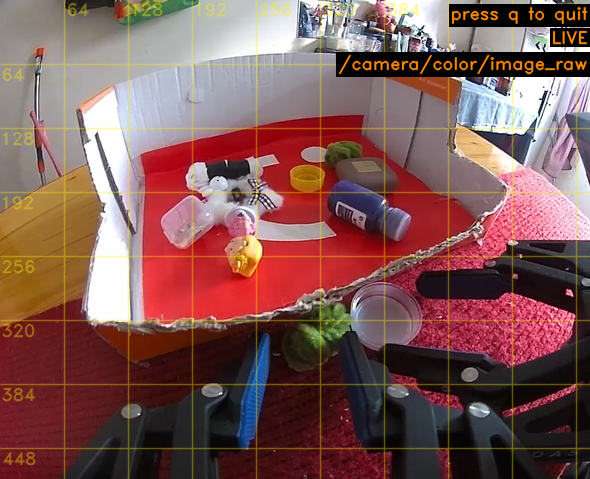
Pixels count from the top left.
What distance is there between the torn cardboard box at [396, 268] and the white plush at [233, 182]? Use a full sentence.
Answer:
Measured in 3D, the distance from the torn cardboard box at [396, 268] to the white plush at [233, 182] is 6.1 inches.
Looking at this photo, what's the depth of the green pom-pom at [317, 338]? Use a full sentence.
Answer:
The camera depth at the green pom-pom at [317, 338] is 4.5 inches.
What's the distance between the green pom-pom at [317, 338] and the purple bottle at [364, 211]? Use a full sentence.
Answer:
The distance separating the green pom-pom at [317, 338] and the purple bottle at [364, 211] is roughly 3.9 inches.
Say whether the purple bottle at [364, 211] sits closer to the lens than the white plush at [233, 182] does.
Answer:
yes
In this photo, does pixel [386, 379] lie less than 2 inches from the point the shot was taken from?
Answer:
no
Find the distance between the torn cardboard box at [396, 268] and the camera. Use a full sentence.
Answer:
The depth of the torn cardboard box at [396, 268] is 4.5 inches.
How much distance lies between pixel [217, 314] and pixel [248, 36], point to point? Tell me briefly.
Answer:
Straight-line distance, pixel [217, 314] to pixel [248, 36]: 51.2 inches.
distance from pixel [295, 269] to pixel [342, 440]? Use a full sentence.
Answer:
The straight-line distance between pixel [295, 269] and pixel [342, 440] is 4.0 inches.
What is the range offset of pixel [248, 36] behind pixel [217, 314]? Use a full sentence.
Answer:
Depth-wise, pixel [248, 36] exceeds pixel [217, 314] by 33.5 inches.
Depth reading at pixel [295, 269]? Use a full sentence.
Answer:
The camera is separated from pixel [295, 269] by 6.6 inches.
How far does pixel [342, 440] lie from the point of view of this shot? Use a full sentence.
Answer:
From the viewpoint of this photo, pixel [342, 440] is 4.0 inches away.
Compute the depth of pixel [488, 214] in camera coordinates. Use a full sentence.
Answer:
Measured from the camera, pixel [488, 214] is 5.3 inches away.
